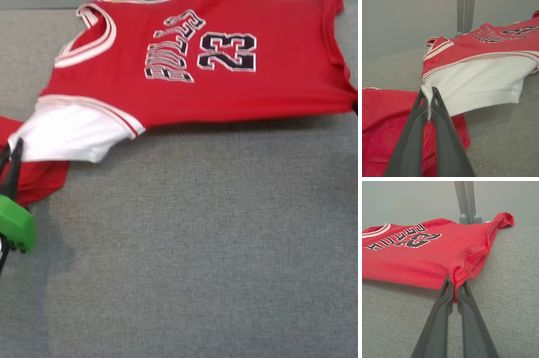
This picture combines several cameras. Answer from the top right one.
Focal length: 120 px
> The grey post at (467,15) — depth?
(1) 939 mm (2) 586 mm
2
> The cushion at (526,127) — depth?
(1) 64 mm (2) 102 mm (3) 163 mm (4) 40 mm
3
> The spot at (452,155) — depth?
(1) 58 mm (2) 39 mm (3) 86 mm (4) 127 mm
1
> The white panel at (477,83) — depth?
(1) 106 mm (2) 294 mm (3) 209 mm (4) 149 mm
4
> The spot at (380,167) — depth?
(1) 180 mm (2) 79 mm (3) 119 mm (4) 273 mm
3
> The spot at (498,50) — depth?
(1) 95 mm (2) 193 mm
2
